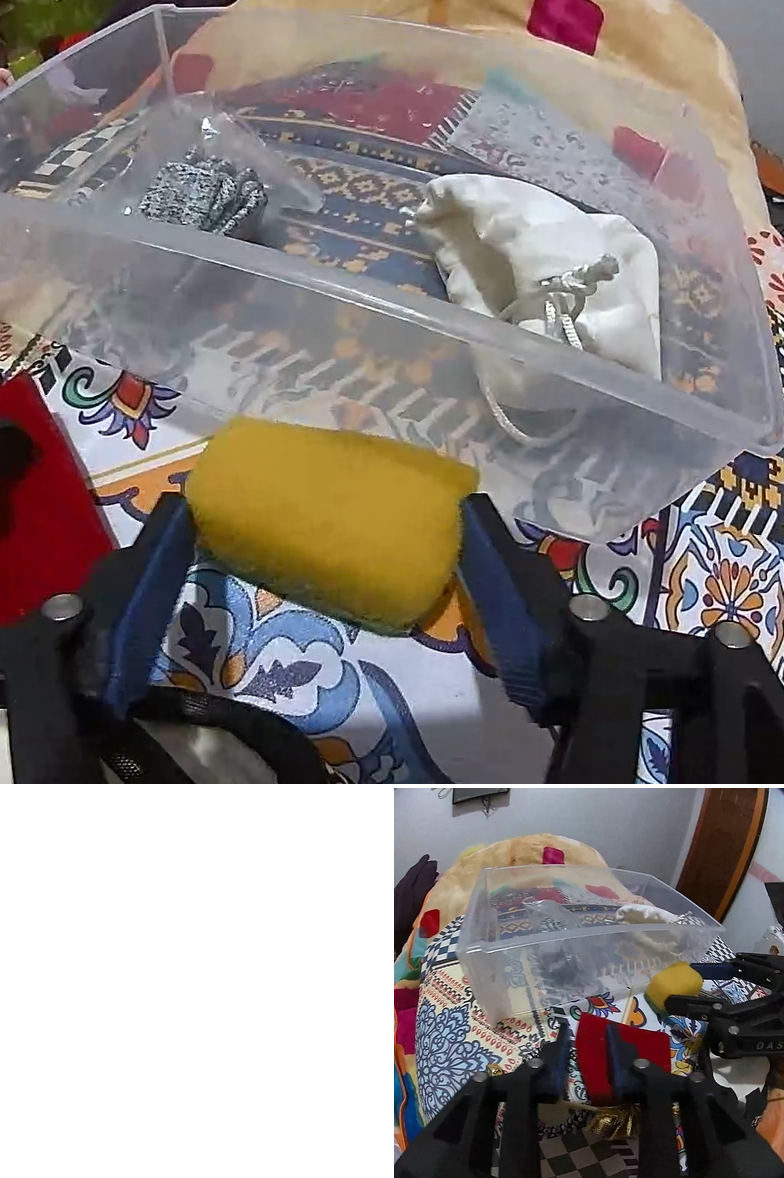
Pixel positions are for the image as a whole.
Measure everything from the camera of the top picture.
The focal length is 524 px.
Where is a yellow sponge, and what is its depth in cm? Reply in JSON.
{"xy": [328, 520], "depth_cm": 11.0}
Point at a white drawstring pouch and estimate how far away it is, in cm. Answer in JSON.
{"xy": [548, 276], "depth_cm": 12.2}
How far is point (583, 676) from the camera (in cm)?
5.9
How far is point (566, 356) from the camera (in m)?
0.08
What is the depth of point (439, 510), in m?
0.11
